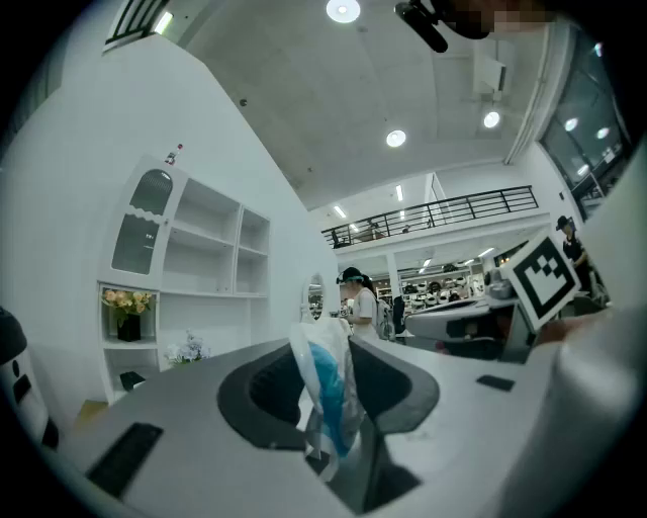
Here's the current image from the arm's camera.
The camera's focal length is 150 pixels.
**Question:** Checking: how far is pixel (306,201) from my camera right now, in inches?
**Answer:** Maybe 226.8 inches.

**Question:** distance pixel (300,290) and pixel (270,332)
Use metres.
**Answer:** It's about 0.821 metres.

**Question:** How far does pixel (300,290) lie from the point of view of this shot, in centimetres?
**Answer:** The camera is 181.4 centimetres from pixel (300,290).

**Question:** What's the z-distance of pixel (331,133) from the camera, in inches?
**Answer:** That's 148.7 inches.

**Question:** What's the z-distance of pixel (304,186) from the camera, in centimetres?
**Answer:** Looks like 551.8 centimetres.

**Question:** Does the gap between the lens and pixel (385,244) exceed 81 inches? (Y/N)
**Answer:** Y

